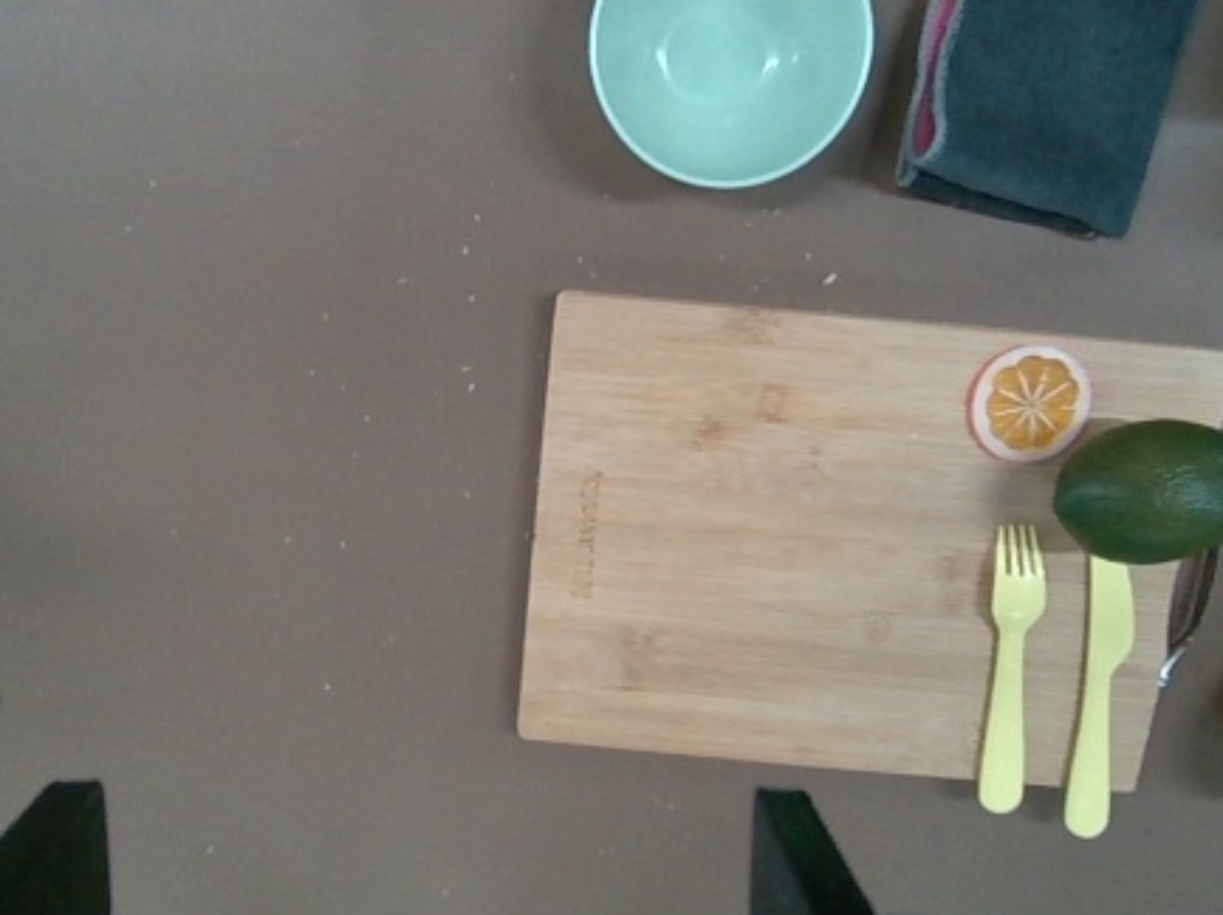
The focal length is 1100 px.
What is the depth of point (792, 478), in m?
0.539
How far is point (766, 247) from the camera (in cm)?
52.9
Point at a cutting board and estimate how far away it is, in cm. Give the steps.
Location: (772, 504)
Edge pixels: (855, 768), (894, 323)
Size in the image = sqrt((894 - 855)^2 + (768 - 323)^2) = 447 px
Actual size: about 23.5 cm
Distance = focal length * actual size / size in the image = 1100 * 23.5 / 447 = 57.8 cm
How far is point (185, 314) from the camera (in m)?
0.550
